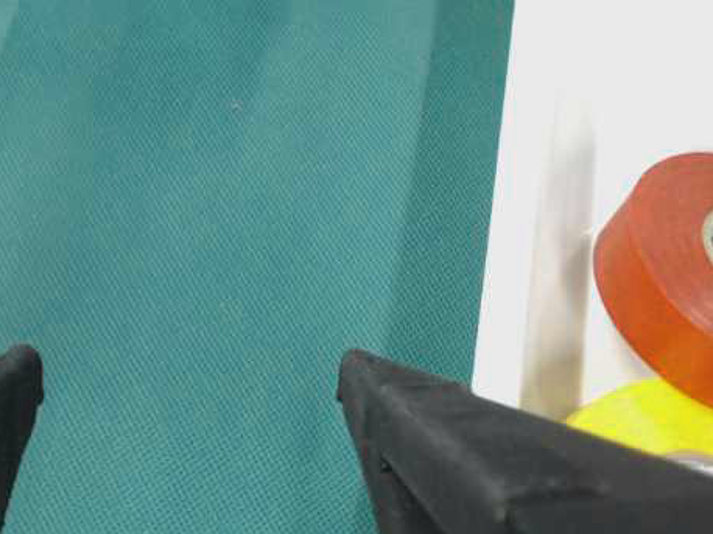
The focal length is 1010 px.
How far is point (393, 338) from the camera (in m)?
0.266
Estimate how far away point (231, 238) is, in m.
0.271
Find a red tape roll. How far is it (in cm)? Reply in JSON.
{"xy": [656, 249], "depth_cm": 23.9}
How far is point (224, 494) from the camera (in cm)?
24.7
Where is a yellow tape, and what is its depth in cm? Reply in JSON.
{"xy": [648, 416], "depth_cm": 24.2}
